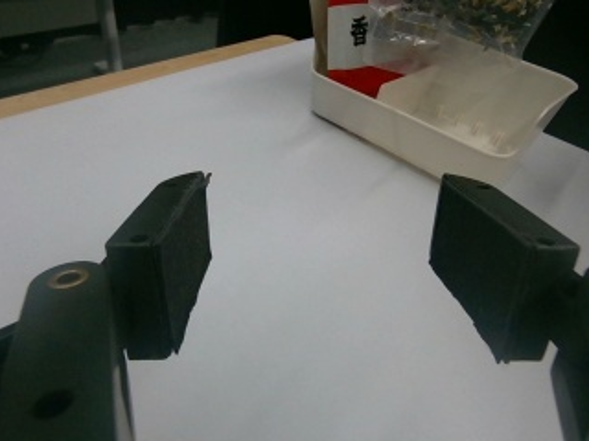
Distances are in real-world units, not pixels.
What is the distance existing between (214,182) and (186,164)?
0.035 m

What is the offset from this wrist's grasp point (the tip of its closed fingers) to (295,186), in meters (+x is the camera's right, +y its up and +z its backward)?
(-0.004, 0.025, -0.243)

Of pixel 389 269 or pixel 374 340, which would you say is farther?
pixel 389 269

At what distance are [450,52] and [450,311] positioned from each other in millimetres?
280

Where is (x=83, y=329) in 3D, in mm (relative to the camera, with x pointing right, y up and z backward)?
(-32, -17, -61)

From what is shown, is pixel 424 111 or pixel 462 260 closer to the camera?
pixel 462 260

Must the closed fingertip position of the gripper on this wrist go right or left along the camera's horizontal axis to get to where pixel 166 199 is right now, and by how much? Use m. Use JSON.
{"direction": "left", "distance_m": 0.034}

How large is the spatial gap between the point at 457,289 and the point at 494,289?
1.5 cm

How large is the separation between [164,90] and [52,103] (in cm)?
11.3

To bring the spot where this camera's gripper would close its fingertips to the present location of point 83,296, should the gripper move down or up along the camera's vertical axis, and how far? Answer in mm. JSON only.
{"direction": "down", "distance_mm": 18}

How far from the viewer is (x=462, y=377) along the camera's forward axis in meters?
0.236

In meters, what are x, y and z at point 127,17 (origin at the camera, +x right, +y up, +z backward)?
(-0.900, 1.101, -2.151)

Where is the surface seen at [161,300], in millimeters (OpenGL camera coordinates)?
(-26, -15, -77)

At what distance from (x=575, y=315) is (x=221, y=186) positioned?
29.3 centimetres

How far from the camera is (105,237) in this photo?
0.911 feet

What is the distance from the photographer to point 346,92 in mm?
400

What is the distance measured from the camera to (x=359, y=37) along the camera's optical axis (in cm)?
39.4

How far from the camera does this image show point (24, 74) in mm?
1781

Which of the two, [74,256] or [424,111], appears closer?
[74,256]

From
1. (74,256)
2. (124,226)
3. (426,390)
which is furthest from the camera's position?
(74,256)

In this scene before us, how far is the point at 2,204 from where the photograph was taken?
0.944ft

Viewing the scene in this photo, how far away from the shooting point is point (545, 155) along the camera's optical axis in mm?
464

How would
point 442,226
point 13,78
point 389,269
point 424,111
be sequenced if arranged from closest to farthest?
1. point 442,226
2. point 389,269
3. point 424,111
4. point 13,78

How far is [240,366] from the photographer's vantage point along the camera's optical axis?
0.732ft

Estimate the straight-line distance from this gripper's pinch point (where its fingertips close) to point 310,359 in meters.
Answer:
0.151

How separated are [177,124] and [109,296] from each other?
359 millimetres

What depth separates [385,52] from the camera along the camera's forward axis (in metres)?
0.411
